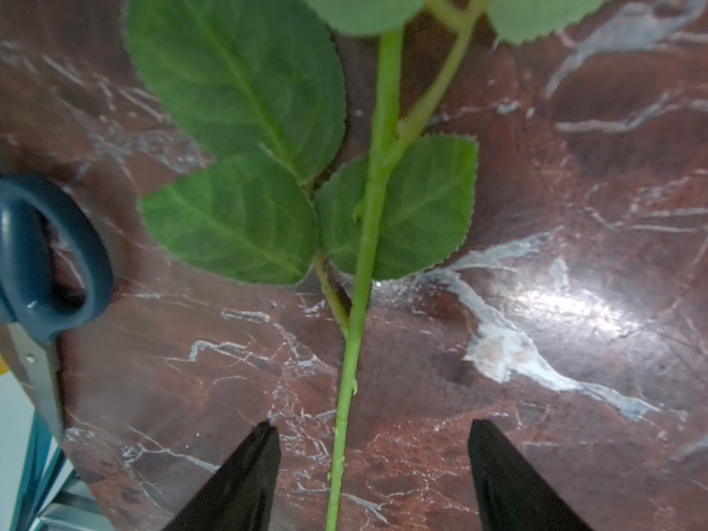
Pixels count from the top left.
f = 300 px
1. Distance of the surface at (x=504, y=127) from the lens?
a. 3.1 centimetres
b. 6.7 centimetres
b.
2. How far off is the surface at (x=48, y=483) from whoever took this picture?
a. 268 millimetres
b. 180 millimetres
a.
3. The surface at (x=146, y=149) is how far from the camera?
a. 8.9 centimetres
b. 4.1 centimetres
a.
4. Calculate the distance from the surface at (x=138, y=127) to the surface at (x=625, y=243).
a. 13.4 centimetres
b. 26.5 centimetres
a.
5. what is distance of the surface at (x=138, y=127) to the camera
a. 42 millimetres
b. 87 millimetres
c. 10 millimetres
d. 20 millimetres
b.
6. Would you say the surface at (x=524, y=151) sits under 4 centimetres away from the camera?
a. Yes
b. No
b.
